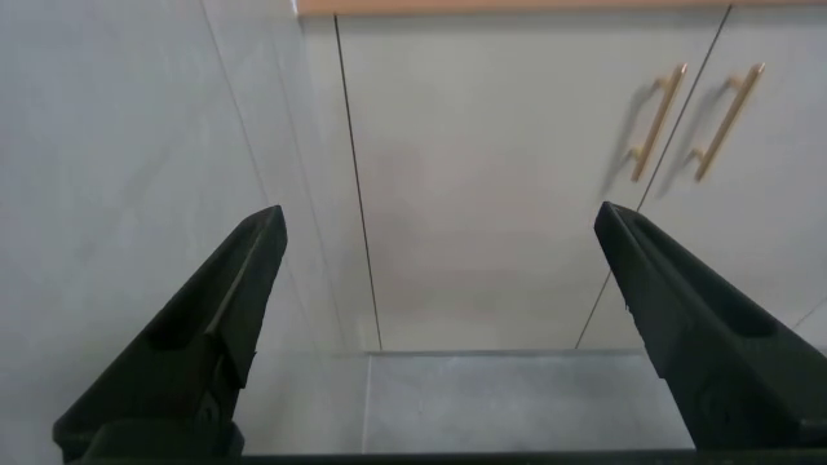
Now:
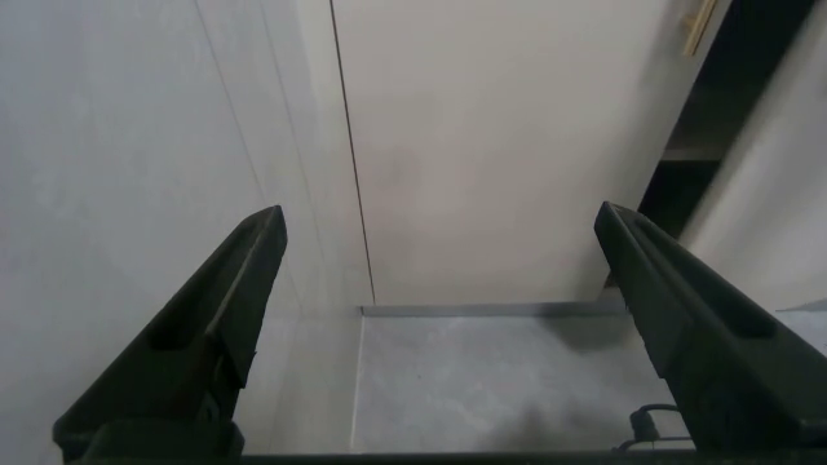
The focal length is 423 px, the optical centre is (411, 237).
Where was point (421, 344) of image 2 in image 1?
[422, 382]
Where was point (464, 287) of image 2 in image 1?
[459, 339]
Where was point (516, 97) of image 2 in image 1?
[500, 205]
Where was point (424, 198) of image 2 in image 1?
[425, 274]
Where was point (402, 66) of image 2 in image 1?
[407, 185]
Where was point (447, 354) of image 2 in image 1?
[445, 392]
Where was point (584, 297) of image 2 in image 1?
[565, 346]
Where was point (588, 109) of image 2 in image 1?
[560, 212]
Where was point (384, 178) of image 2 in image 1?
[391, 261]
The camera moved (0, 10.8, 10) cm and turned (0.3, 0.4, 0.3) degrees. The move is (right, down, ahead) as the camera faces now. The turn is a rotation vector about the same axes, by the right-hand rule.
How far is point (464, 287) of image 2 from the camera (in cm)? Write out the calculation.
Same point in image 1: (459, 339)
Lens distortion: small
Without the rotation = (459, 339) rotated by (-0.3, -0.4, -0.3) degrees = (457, 341)
Parallax in y = 341 - 287 = 54 px
Pixels from centre = 341 - 237 = 104 px
Depth = (focal length × move down - pixels from centre × move ahead) / parallax = (423 × 10.8 - 104 × 10) / 54 = (4568.4 - 1040) / 54 = 3528.4 / 54 = 65.3 cm
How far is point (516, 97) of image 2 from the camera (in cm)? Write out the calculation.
Same point in image 1: (500, 205)
Lens distortion: small
Without the rotation = (500, 205) rotated by (-0.3, -0.4, -0.3) degrees = (497, 207)
Parallax in y = 207 - 97 = 110 px
Pixels from centre = 207 - 237 = -30 px
Depth = (focal length × move down - pixels from centre × move ahead) / parallax = (423 × 10.8 - (-30) × 10) / 110 = (4568.4 - (-300)) / 110 = 4868.4 / 110 = 44.3 cm
